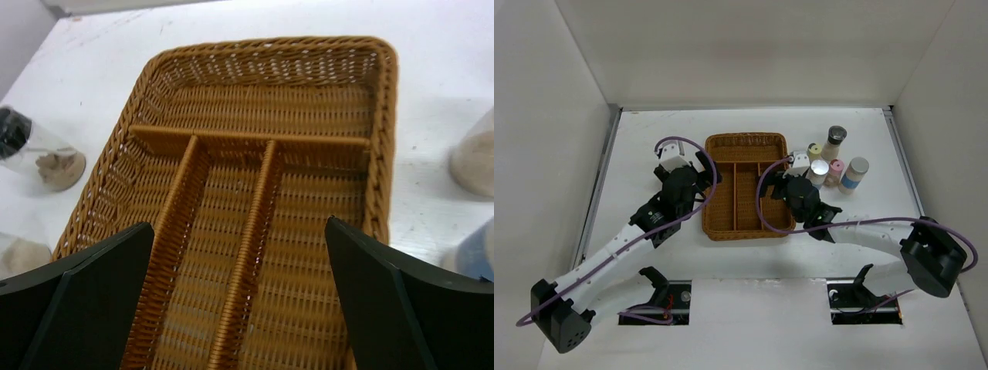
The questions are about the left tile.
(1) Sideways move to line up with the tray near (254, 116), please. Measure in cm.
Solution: right: 1.5
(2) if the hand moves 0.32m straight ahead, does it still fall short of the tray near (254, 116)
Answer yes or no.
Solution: No
